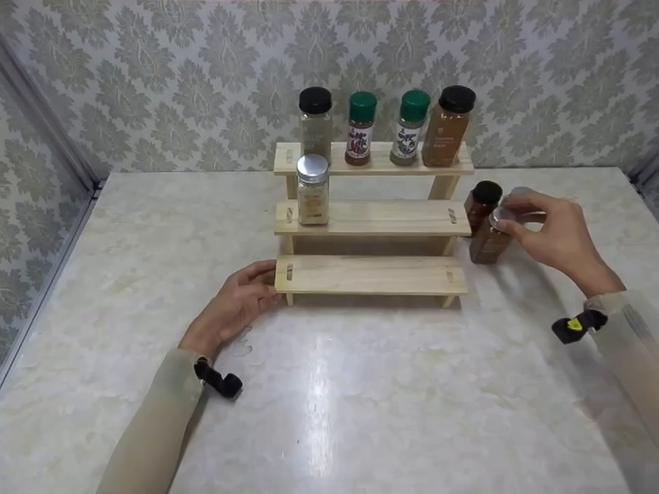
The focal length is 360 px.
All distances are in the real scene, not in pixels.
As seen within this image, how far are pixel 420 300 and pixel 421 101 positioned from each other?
0.998 feet

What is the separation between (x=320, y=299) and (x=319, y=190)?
0.640 feet

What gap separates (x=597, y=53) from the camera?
2.014ft

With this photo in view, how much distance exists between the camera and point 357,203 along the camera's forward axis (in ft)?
1.873

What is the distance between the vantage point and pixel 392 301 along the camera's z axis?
59.9 centimetres

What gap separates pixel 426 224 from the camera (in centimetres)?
55.7

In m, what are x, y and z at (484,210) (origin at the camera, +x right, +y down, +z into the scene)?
(0.258, -0.062, 0.628)

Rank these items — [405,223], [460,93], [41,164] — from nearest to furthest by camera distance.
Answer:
[460,93]
[405,223]
[41,164]

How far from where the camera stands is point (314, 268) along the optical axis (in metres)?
0.570

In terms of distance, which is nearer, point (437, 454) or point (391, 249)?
point (437, 454)

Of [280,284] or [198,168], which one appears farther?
[198,168]

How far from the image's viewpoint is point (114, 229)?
67.8cm

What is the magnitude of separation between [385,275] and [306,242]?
0.171 metres

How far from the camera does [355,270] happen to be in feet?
1.858

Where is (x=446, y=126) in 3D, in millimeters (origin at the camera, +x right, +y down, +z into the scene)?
(153, -157, 488)

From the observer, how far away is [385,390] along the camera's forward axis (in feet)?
1.710

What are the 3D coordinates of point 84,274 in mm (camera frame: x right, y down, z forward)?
(-437, 50, 616)

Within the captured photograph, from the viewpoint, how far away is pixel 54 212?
693 mm

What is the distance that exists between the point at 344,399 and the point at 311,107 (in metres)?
0.402

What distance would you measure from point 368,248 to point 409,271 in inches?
4.61

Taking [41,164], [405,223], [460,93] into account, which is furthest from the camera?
[41,164]

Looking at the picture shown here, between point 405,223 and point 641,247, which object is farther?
point 641,247

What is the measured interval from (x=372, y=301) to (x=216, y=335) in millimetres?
251
